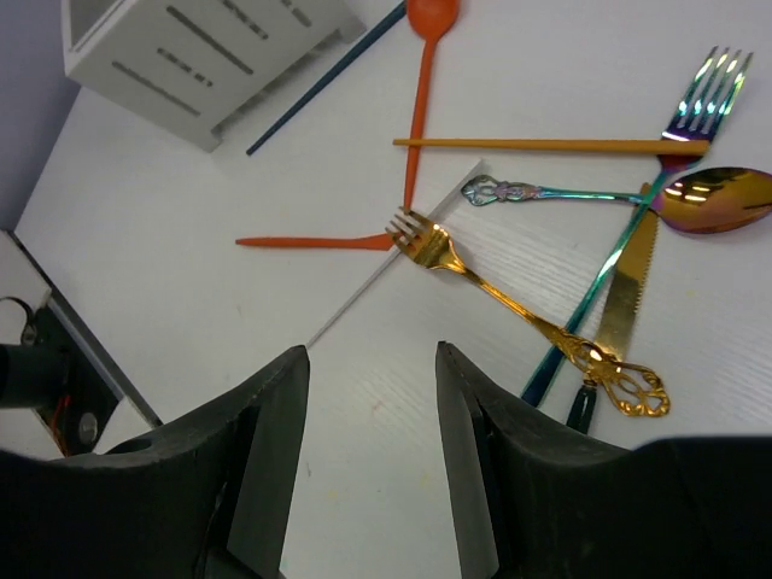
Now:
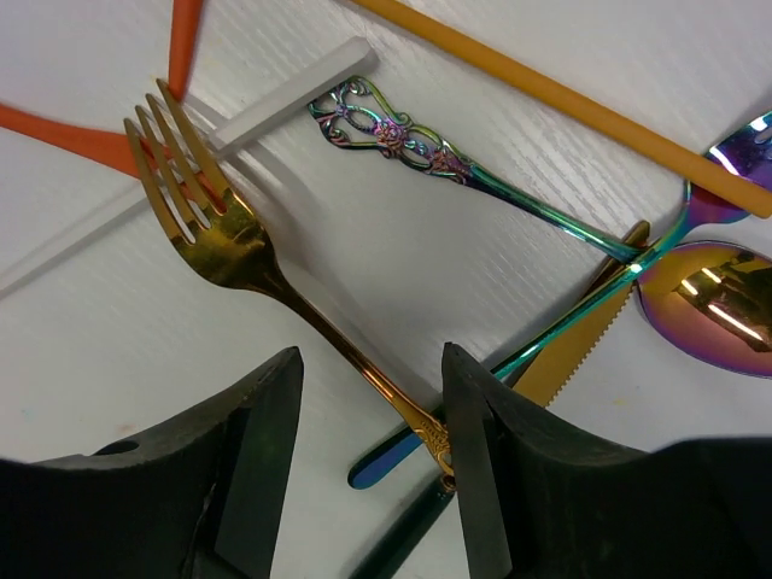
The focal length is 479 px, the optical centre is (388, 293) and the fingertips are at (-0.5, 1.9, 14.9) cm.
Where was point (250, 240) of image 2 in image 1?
[439, 240]
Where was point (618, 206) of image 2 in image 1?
[629, 182]
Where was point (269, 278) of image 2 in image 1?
[450, 260]
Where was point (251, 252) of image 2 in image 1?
[440, 246]
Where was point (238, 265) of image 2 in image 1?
[434, 255]
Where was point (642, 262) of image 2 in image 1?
[648, 197]
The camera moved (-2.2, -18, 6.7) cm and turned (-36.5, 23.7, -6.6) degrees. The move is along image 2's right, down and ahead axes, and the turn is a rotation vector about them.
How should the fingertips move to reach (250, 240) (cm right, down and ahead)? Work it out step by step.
Match in image 1: (439, 240)
Lens distortion: small
Without the rotation = (439, 240) rotated by (36.5, -23.7, 6.6) degrees = (241, -174)
Disparity in y = -174 - 240 = -414 px
Pixels from centre = -174 - 293 = -467 px
Depth = (focal length * move down - pixels from centre * move ahead) / disparity = (479 * (-18) - (-467) * 6.7) / (-414) = (-8622 - (-3128.9)) / (-414) = -5493.1 / (-414) = 13.3 cm
Right of the camera = (x - centre x) * depth / focal length = (250 - 388) * 13.3 / 479 = -3.8 cm
Down from the camera = (y - centre y) * depth / focal length = (240 - 293) * 13.3 / 479 = -1.5 cm
From the fingertips = (right, down, depth) - fingertips = (-3.8, -1.5, 13.3) - (-0.5, 1.9, 14.9) = (-3.3, -3.4, -1.6) cm
Is that point where the fingertips would close? no
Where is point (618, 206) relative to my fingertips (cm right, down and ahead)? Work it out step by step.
Match in image 1: (629, 182)
Lens distortion: small
Without the rotation = (629, 182) rotated by (36.5, -23.7, 6.6) degrees = (491, -181)
Disparity in y = -181 - 206 = -387 px
Pixels from centre = -181 - 293 = -474 px
Depth = (focal length * move down - pixels from centre * move ahead) / disparity = (479 * (-18) - (-474) * 6.7) / (-387) = (-8622 - (-3175.8)) / (-387) = -5446.2 / (-387) = 14.1 cm
Right of the camera = (x - centre x) * depth / focal length = (618 - 388) * 14.1 / 479 = 6.8 cm
Down from the camera = (y - centre y) * depth / focal length = (206 - 293) * 14.1 / 479 = -2.6 cm
From the fingertips = (right, down, depth) - fingertips = (6.8, -2.6, 14.1) - (-0.5, 1.9, 14.9) = (7.3, -4.5, -0.8) cm
Is that point where the fingertips would close? no
